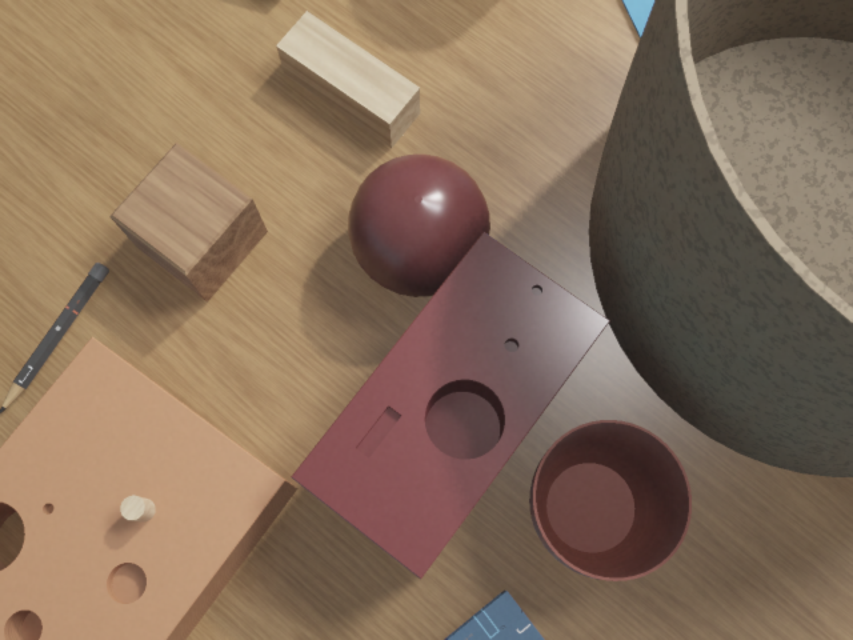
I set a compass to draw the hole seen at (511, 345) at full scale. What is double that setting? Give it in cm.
0.6
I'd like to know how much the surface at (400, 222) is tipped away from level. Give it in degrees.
22
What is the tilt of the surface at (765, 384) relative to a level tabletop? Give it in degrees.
89
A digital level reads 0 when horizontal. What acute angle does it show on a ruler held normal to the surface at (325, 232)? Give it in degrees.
90
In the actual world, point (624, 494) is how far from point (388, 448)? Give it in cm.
13.2
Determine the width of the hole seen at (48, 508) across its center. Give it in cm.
0.5
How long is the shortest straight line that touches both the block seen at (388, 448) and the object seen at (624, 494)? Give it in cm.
1.1
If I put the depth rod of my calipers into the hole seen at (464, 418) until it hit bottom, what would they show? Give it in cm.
2.7
